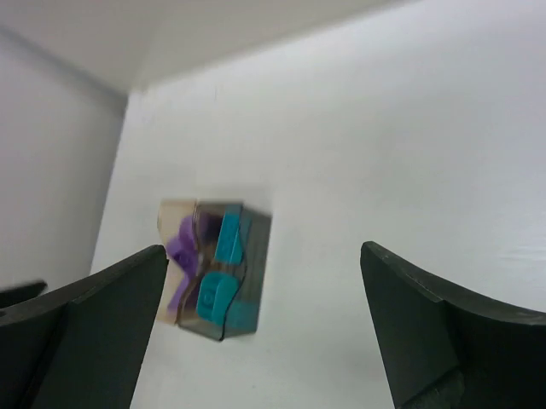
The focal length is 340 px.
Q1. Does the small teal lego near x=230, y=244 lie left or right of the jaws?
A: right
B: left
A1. B: left

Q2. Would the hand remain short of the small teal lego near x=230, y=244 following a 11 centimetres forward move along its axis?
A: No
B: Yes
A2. B: Yes

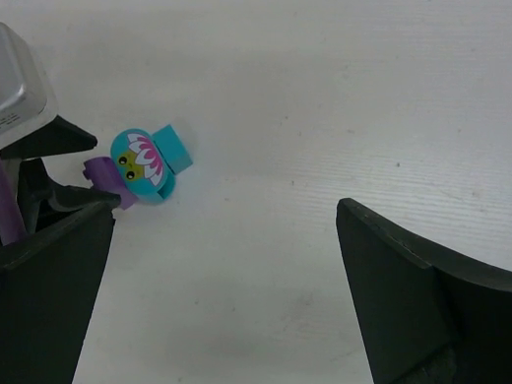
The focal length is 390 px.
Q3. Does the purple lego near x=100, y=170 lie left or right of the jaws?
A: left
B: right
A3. A: left

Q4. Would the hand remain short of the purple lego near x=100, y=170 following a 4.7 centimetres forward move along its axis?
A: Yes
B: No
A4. A: Yes

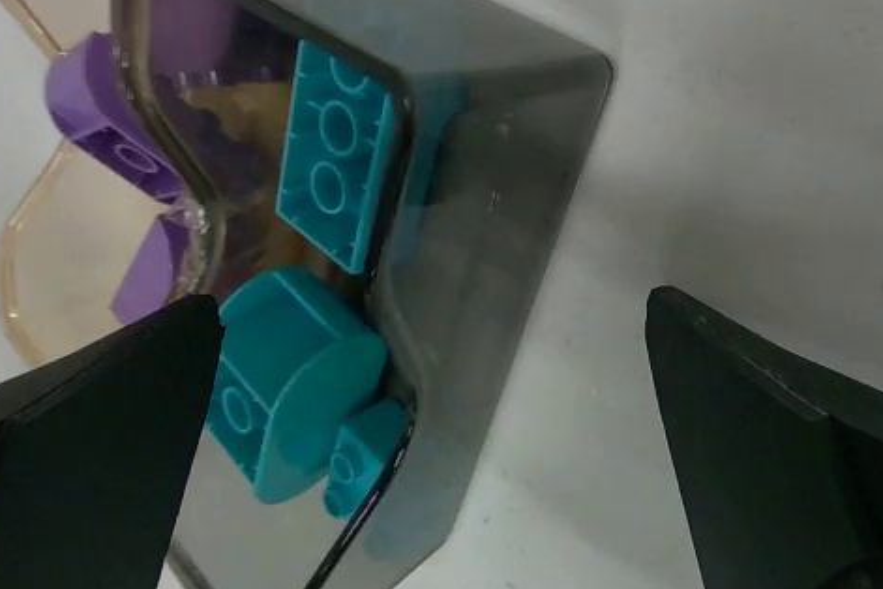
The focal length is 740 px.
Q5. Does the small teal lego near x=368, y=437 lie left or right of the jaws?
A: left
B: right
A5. A: left

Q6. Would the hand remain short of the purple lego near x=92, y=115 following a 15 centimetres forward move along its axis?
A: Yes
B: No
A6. B: No

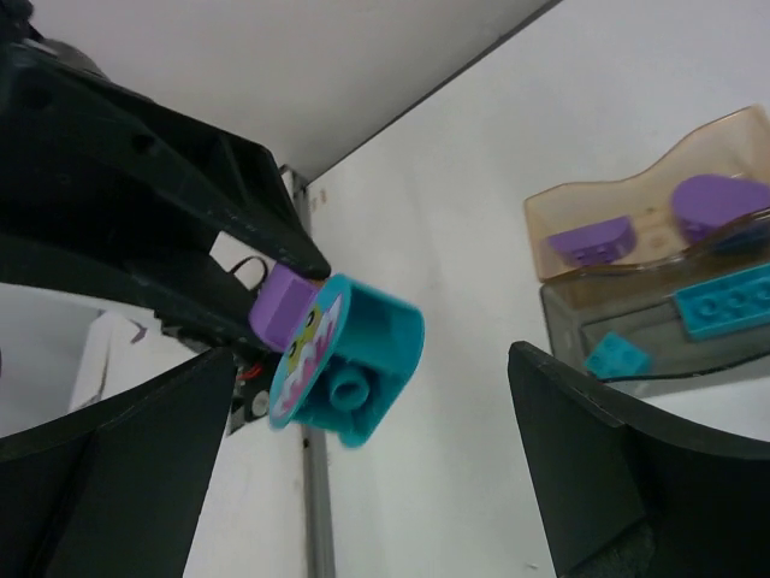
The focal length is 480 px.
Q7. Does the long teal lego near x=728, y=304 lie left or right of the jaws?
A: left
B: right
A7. B: right

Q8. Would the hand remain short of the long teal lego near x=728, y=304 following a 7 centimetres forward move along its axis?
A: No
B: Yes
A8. B: Yes

